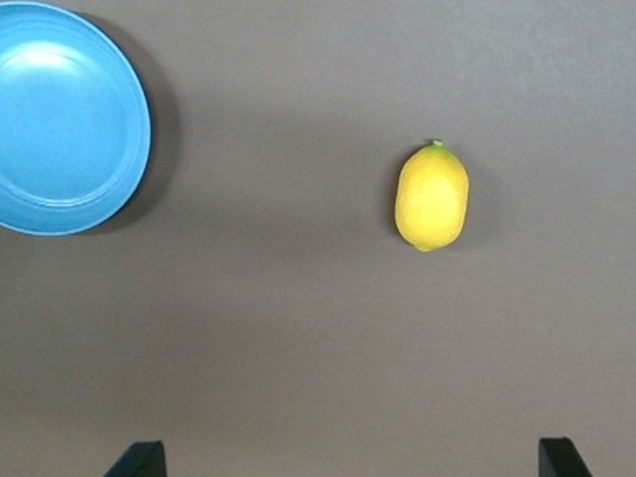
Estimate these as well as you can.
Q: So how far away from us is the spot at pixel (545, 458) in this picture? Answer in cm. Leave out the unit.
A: 14
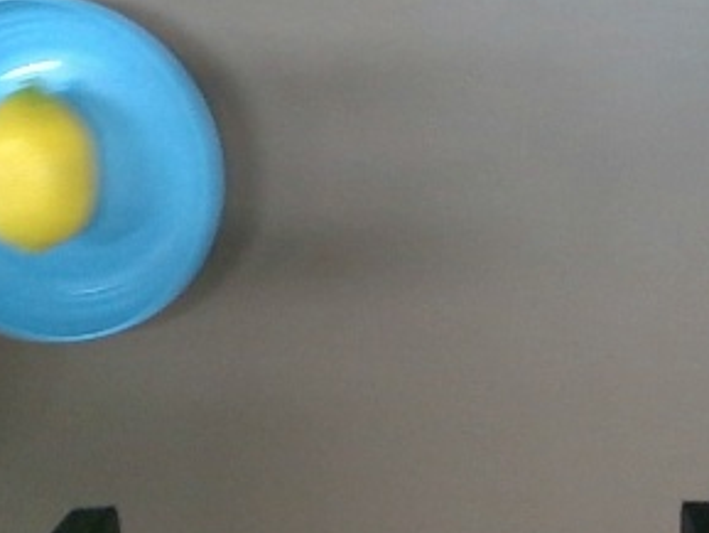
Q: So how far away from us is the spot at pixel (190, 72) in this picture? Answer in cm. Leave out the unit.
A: 55
